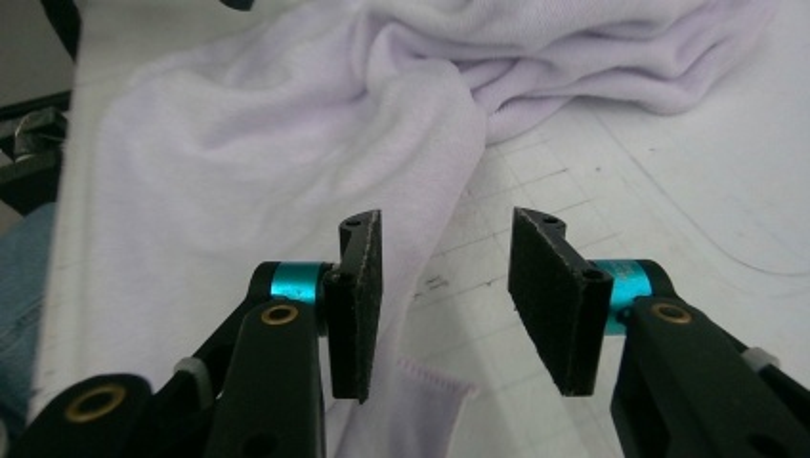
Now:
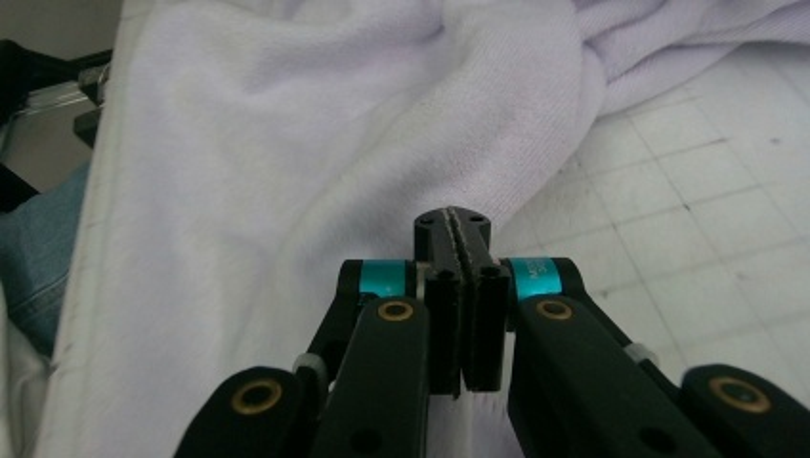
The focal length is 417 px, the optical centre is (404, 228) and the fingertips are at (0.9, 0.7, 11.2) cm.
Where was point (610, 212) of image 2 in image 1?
[491, 225]
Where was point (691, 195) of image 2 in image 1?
[545, 210]
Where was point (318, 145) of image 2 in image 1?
[270, 186]
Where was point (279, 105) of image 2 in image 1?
[235, 157]
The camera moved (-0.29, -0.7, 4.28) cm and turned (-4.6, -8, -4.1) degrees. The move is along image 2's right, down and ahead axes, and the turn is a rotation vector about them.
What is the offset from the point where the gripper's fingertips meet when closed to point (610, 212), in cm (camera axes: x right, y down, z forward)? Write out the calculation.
Match in image 1: (491, 225)
Lens distortion: small
With the camera's turn undone = (491, 225) rotated by (4.6, 8, 4.1) degrees = (556, 199)
Shift in x = 556 - 610 = -54 px
Pixels from centre = 556 - 404 = 152 px
Depth = (focal length * move right - pixels from centre * move ahead) / shift = (417 * (-0.29) - 152 * 4.28) / (-54) = (-120.93 - 650.56) / (-54) = -771.49 / (-54) = 14.3 cm
Right of the camera = (x - centre x) * depth / focal length = (610 - 404) * 14.3 / 417 = 7.1 cm
Down from the camera = (y - centre y) * depth / focal length = (212 - 228) * 14.3 / 417 = -0.5 cm
Offset = (right, down, depth) - fingertips = (7.1, -0.5, 14.3) - (0.9, 0.7, 11.2) = (6.2, -1.2, 3.1) cm
Between the fingers? no
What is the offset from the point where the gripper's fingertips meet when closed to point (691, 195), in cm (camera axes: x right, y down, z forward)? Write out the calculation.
Match in image 1: (545, 210)
Lens distortion: small
With the camera's turn undone = (545, 210) rotated by (4.6, 8, 4.1) degrees = (617, 187)
Shift in x = 617 - 691 = -74 px
Pixels from centre = 617 - 404 = 213 px
Depth = (focal length * move right - pixels from centre * move ahead) / shift = (417 * (-0.29) - 213 * 4.28) / (-74) = (-120.93 - 911.64) / (-74) = -1032.57 / (-74) = 14.0 cm
Right of the camera = (x - centre x) * depth / focal length = (691 - 404) * 14.0 / 417 = 9.6 cm
Down from the camera = (y - centre y) * depth / focal length = (195 - 228) * 14.0 / 417 = -1.1 cm
Offset = (right, down, depth) - fingertips = (9.6, -1.1, 14.0) - (0.9, 0.7, 11.2) = (8.7, -1.8, 2.8) cm
Between the fingers? no
